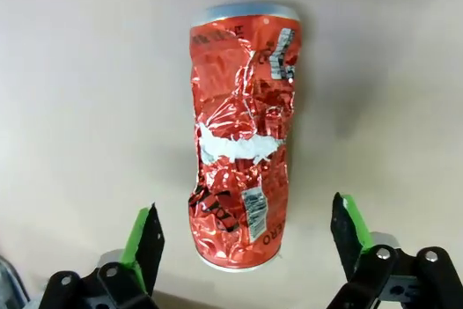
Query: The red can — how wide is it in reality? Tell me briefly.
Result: I'd estimate 4.3 cm.
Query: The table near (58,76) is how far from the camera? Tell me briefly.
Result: Roughly 19.7 cm from the viewpoint.
